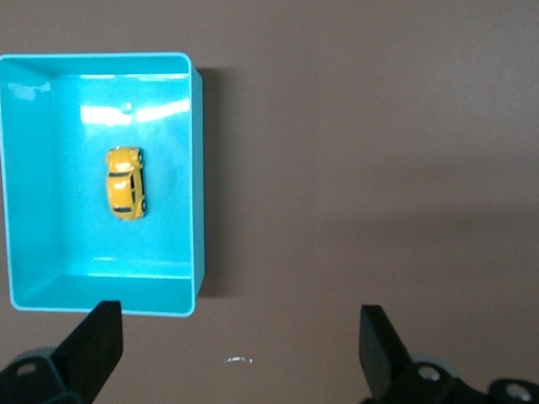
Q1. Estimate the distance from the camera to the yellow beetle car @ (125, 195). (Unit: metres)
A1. The range from the camera to the yellow beetle car @ (125, 195) is 0.560 m.

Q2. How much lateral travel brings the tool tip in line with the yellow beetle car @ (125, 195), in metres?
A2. To line the gripper up with the yellow beetle car @ (125, 195), it needs to move 0.187 m to the left.

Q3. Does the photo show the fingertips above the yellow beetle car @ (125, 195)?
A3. No.

